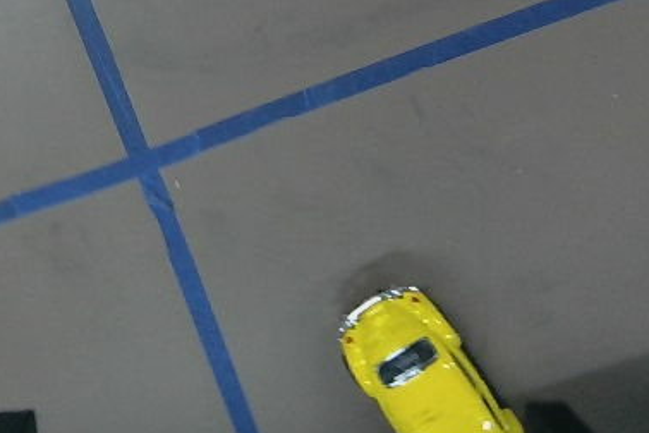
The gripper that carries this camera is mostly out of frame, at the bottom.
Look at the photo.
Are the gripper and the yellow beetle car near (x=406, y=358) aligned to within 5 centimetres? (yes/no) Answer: No.
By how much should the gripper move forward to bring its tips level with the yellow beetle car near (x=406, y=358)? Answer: ~0.166 metres.
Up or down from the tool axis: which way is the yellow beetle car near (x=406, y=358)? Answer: Down.
